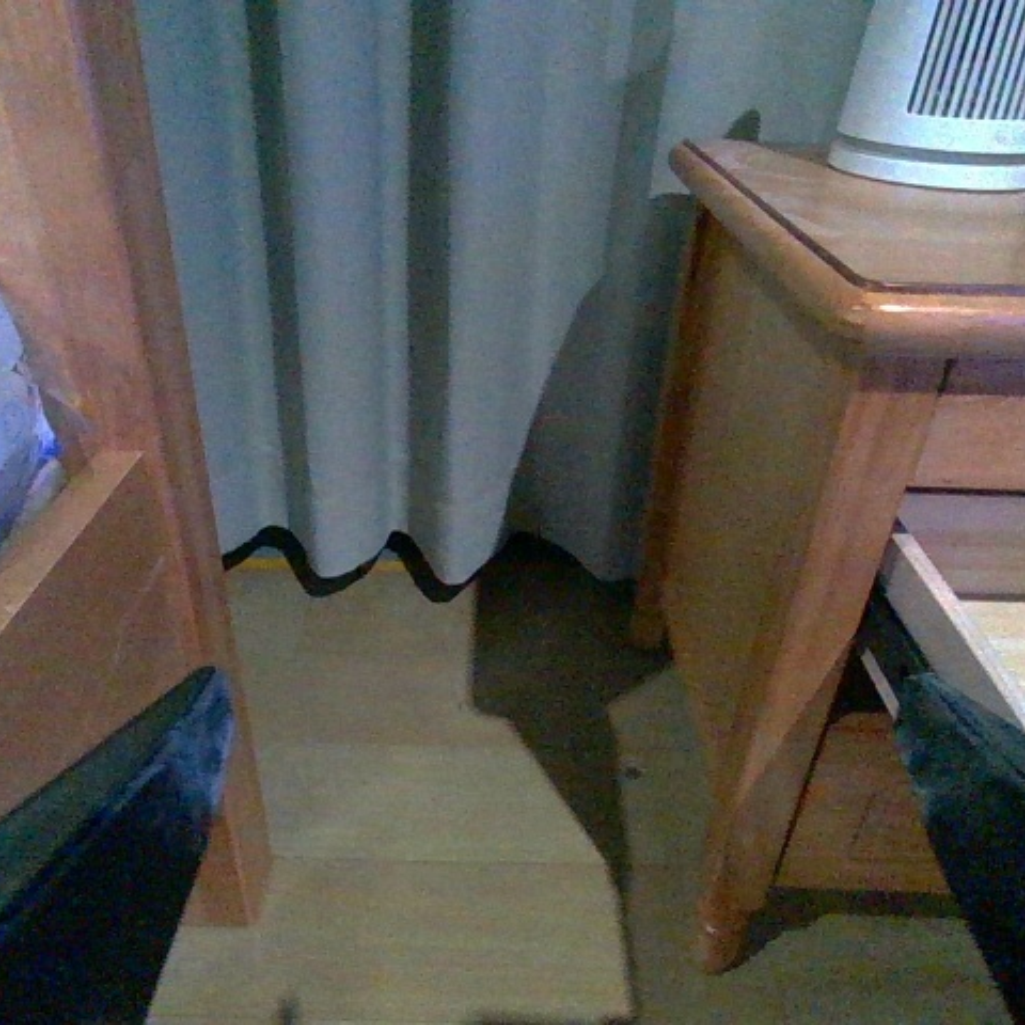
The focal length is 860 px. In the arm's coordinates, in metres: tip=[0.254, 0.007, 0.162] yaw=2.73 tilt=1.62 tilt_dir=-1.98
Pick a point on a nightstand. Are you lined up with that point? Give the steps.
Nightstand: pixel (801, 492)
Going straight down, the gripper lands: below the picture
Offset right in the picture ≈ 0.151 m
Offset up in the picture ≈ 0.295 m
Picture right, in the arm's axes = (cos(yaw), sin(yaw)) = (cos(2.73), sin(2.73)) = (-0.916, 0.400)
Picture up, in the arm's axes = (-sin(yaw), cos(yaw)) = (-0.400, -0.916)
Move = offset right × picture right + offset up × picture up = 0.151 × (-0.916, 0.400) + 0.295 × (-0.400, -0.916) = (-0.256, -0.210) m
New position = tip + move = (0.254, 0.007) + (-0.256, -0.210) = (-0.002, -0.203) m
Distance to move = √((-0.256)² + (-0.210)²) = 0.331 m
Lined up (within 0.02 m)? 0.331 ≥ 0.02, so no
